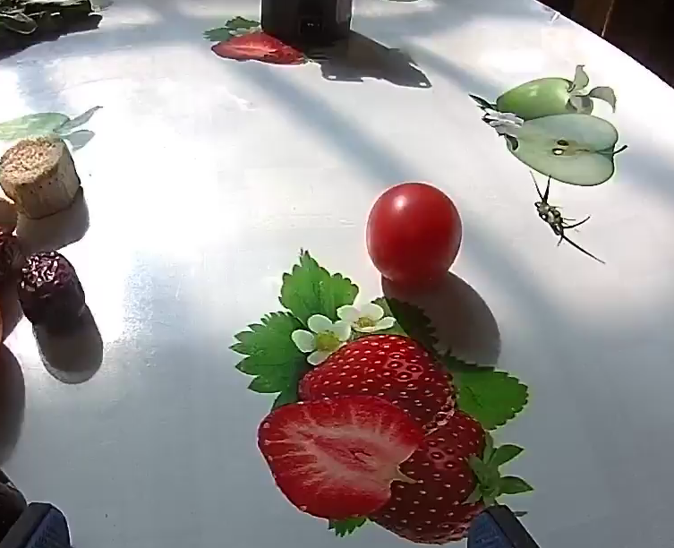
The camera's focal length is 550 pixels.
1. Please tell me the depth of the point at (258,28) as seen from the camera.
It's about 333 millimeters away.
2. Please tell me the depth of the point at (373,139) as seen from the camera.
It's about 232 millimeters away.
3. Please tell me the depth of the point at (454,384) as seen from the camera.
It's about 143 millimeters away.
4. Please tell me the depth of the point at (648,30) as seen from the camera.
It's about 1016 millimeters away.
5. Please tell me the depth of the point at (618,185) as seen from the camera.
It's about 220 millimeters away.
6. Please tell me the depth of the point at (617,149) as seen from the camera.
It's about 233 millimeters away.
